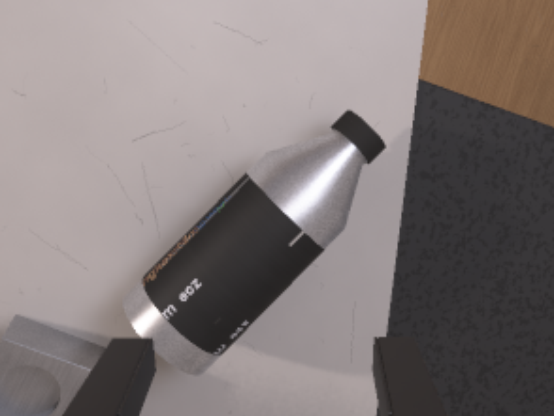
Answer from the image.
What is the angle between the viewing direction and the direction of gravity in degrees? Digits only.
18
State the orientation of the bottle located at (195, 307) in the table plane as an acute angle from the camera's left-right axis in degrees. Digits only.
45
